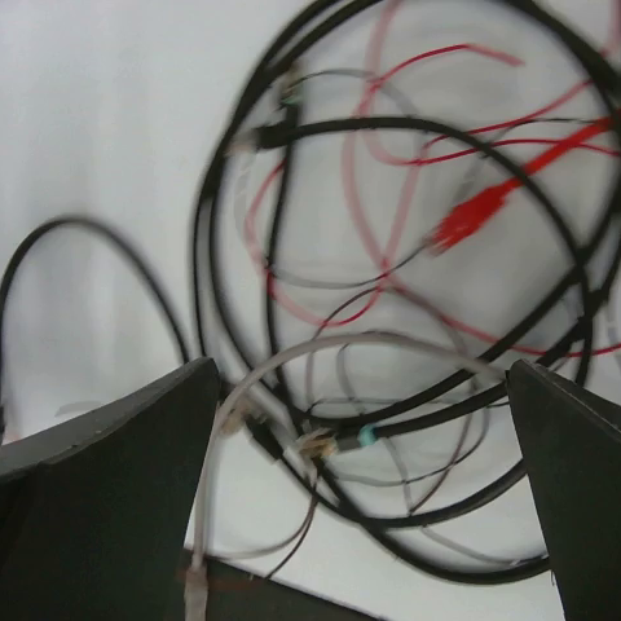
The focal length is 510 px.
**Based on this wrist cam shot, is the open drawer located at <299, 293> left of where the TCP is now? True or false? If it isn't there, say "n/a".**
n/a

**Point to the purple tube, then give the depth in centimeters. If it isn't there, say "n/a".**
n/a

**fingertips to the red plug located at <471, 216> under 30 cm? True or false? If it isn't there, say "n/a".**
True.

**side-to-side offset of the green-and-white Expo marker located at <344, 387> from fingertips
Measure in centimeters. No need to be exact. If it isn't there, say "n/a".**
n/a

